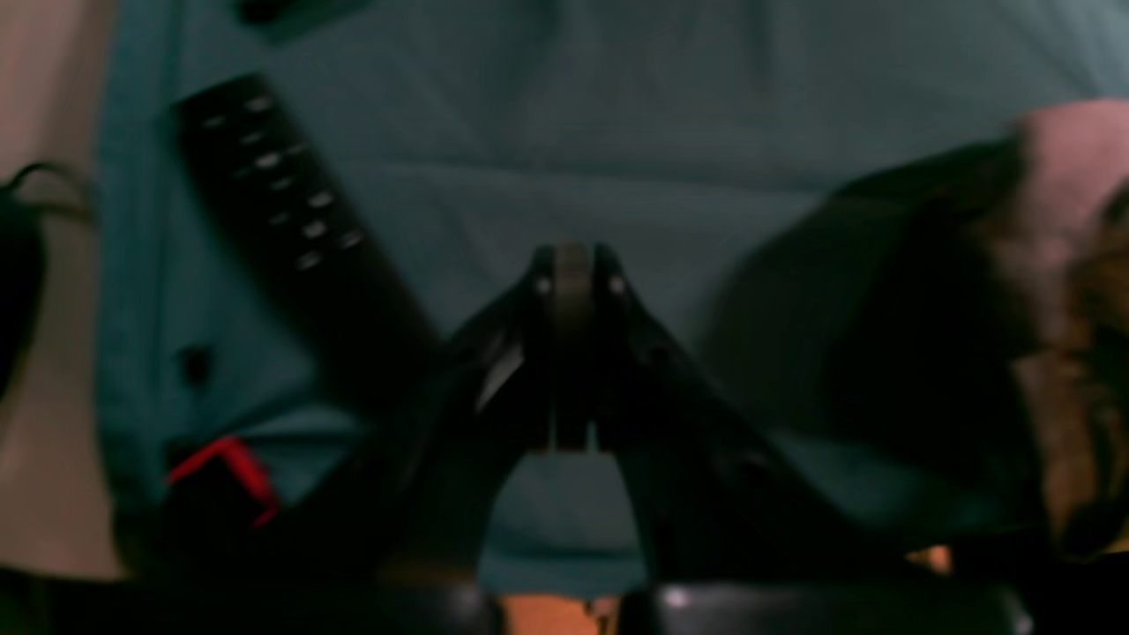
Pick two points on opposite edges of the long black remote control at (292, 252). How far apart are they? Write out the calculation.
Real size: about 4.9 cm
Edge pixels: (253, 279), (354, 210)
Size in the image = sqrt((354 - 253)^2 + (279 - 210)^2) = 122 px
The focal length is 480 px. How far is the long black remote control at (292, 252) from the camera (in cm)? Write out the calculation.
Distance from the camera = focal length * real size / size in the image = 480 * 4.9 / 122 = 19.3 cm
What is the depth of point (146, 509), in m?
0.181
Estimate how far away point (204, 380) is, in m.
0.190
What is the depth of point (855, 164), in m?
0.248
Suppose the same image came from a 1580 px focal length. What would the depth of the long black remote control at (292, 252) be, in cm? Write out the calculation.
Distance from the camera = focal length * real size / size in the image = 1580 * 4.9 / 122 = 63.5 cm
